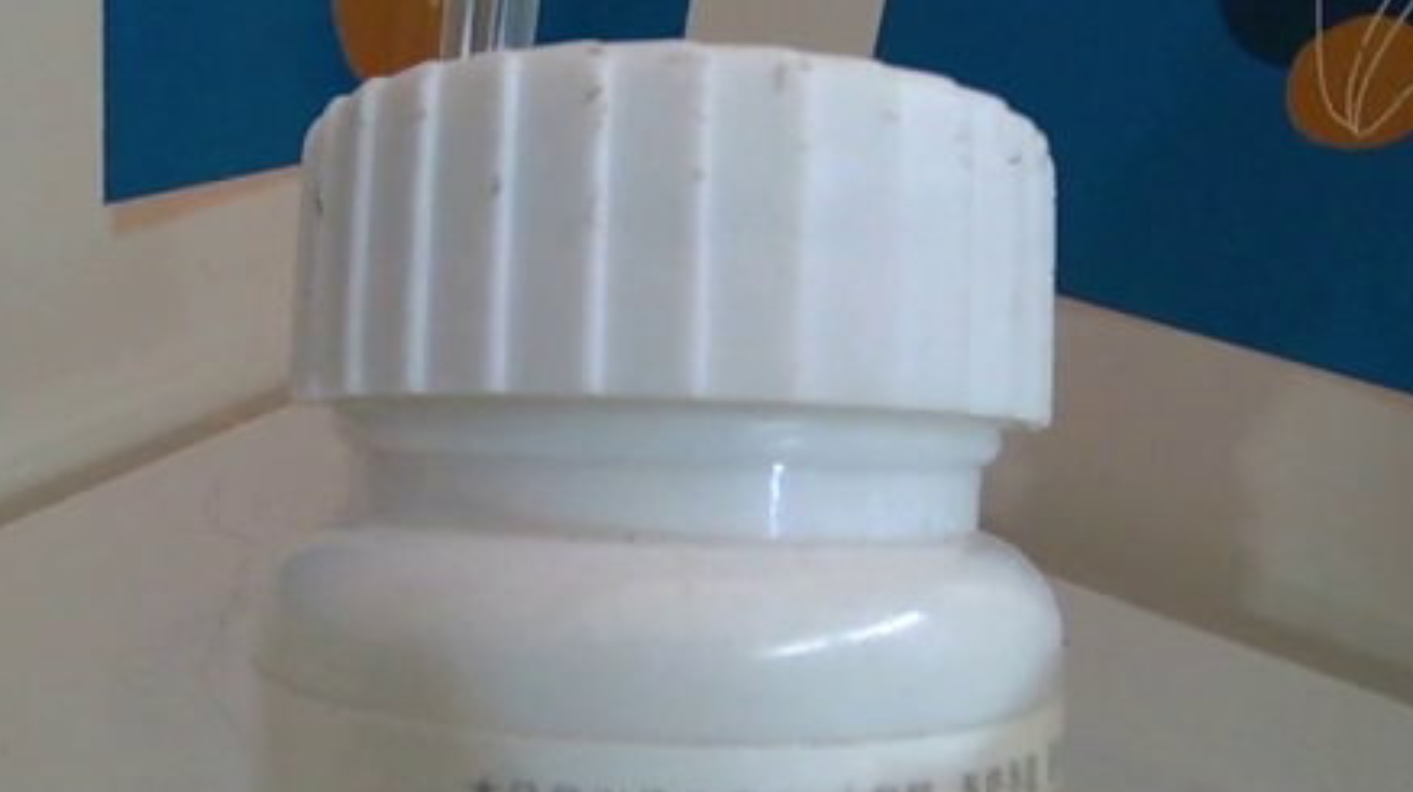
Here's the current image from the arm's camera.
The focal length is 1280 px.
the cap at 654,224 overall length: 4 centimeters.
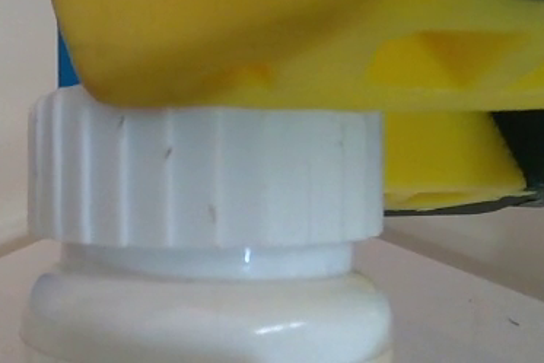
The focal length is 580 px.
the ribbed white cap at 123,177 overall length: 4 centimeters.
